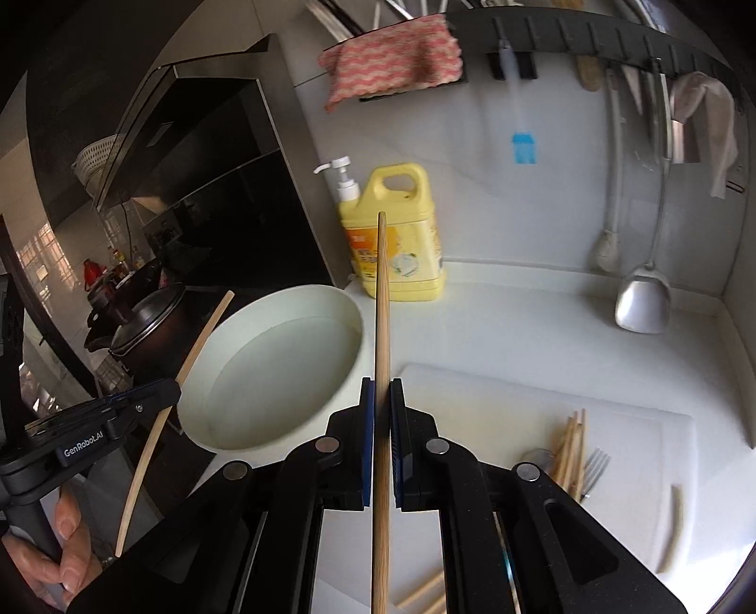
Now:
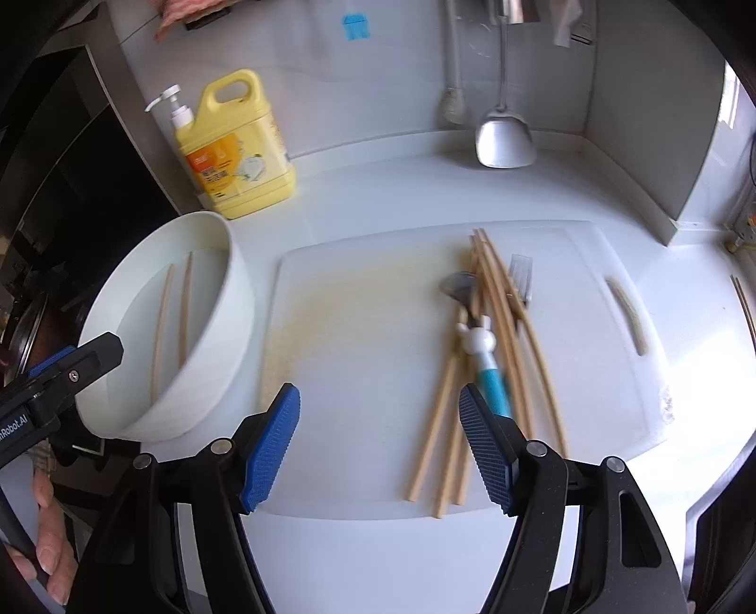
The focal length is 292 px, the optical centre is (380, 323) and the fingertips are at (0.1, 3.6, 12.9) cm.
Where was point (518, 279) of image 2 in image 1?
[588, 474]
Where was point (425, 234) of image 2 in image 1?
[534, 396]
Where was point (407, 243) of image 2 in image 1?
[513, 400]
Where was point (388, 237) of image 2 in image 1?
[500, 387]
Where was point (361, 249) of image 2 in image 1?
[473, 389]
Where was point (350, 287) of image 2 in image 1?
[447, 424]
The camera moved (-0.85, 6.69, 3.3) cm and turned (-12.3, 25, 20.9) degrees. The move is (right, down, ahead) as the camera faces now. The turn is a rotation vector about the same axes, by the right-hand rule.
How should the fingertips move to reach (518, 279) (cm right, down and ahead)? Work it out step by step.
Match in image 1: (588, 474)
Lens distortion: too large to triangulate
Depth ≈ 24.8 cm
Right of the camera ≈ 12.9 cm
Down from the camera ≈ -4.0 cm
From the fingertips = (right, down, depth) − fingertips = (12.9, -4.0, 24.8) − (0.1, 3.6, 12.9) = (12.8, -7.6, 11.9) cm
Between the fingers? no
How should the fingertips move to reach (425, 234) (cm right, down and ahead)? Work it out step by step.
Match in image 1: (534, 396)
Lens distortion: too large to triangulate
Depth ≈ 29.8 cm
Right of the camera ≈ 4.8 cm
Down from the camera ≈ -9.5 cm
From the fingertips = (right, down, depth) − fingertips = (4.8, -9.5, 29.8) − (0.1, 3.6, 12.9) = (4.7, -13.1, 16.9) cm
Between the fingers? no
